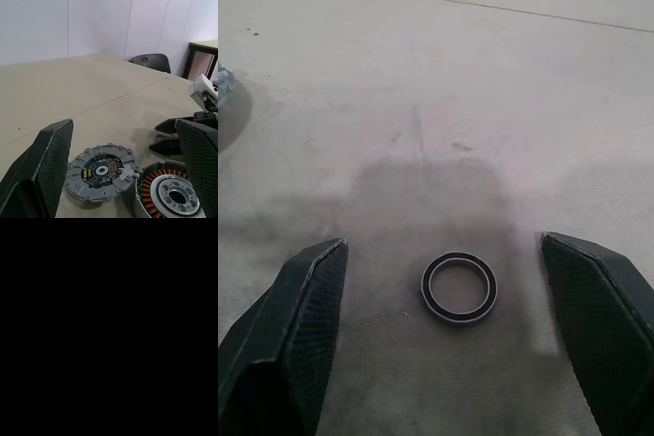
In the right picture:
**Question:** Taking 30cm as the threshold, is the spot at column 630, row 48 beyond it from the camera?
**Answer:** no

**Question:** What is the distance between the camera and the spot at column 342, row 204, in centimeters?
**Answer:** 11.7

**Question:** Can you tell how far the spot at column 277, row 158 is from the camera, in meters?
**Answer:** 0.127

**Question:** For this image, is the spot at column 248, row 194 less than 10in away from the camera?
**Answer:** yes

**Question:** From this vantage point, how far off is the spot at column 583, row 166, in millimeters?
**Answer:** 131

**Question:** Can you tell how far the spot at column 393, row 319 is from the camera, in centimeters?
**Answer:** 9.6

